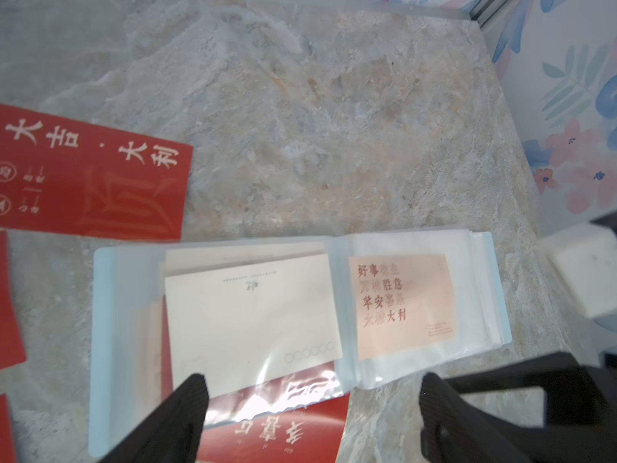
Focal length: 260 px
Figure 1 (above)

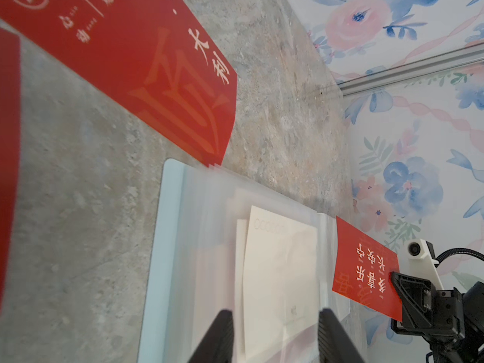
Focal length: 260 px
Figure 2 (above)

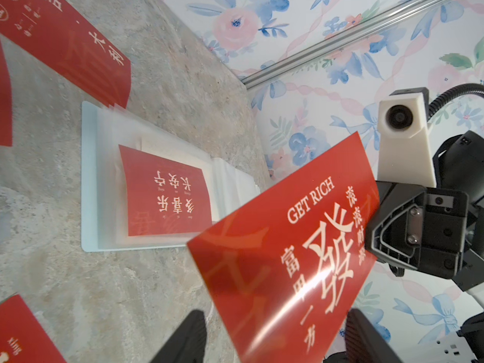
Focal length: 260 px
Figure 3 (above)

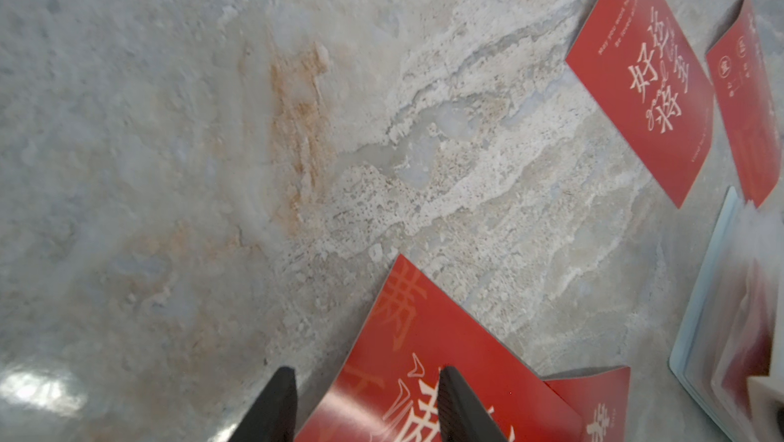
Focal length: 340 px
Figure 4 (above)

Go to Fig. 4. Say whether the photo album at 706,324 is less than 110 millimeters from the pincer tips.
No

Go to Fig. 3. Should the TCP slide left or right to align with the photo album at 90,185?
left

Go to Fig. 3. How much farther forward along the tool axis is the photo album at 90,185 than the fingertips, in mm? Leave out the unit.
149

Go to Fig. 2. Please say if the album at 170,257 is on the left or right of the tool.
left

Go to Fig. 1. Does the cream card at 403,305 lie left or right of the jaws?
right

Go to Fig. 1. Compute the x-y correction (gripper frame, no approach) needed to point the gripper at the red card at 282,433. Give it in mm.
left: 29, down: 166

